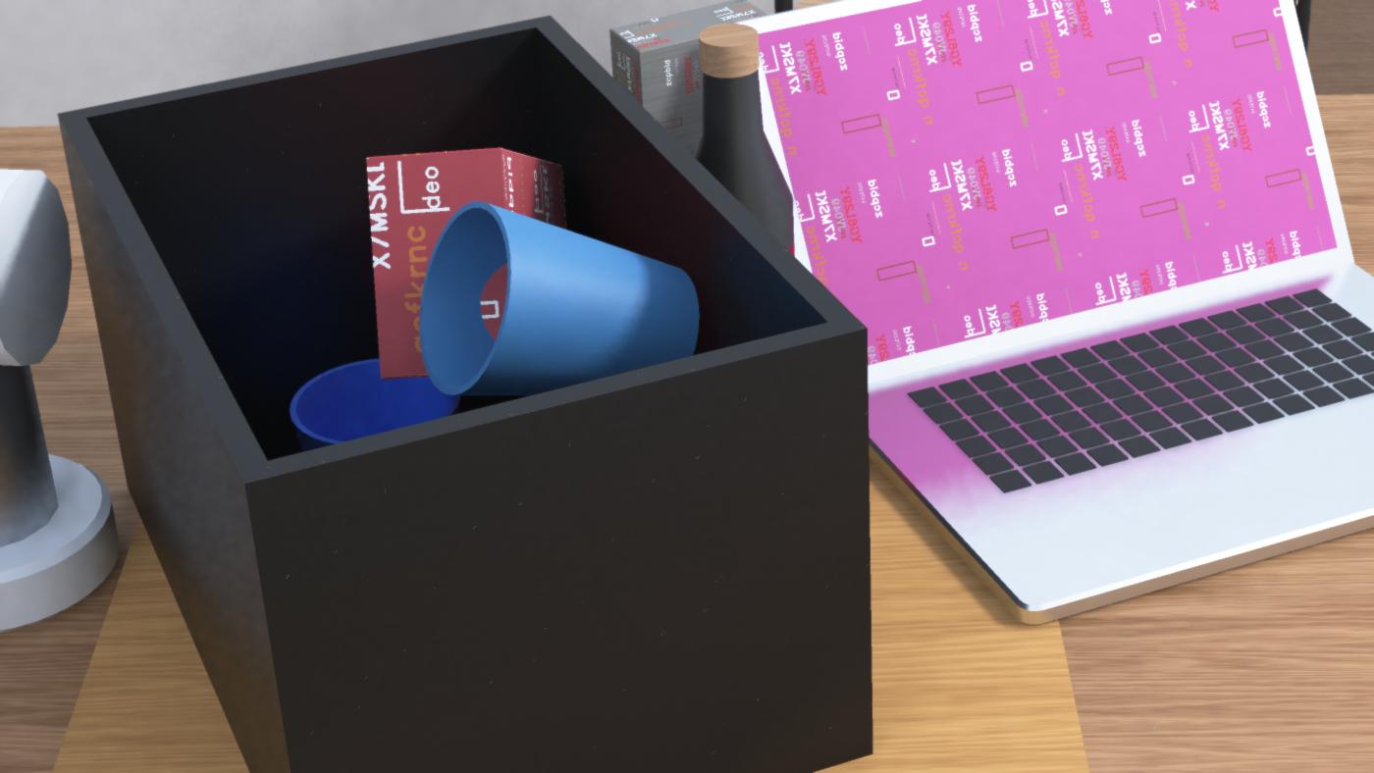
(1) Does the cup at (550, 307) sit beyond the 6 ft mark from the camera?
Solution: No.
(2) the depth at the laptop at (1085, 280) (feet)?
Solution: 4.8
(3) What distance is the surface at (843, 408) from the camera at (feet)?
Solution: 3.5
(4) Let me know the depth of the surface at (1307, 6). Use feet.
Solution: 9.0
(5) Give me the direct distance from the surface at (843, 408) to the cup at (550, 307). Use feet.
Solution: 0.5
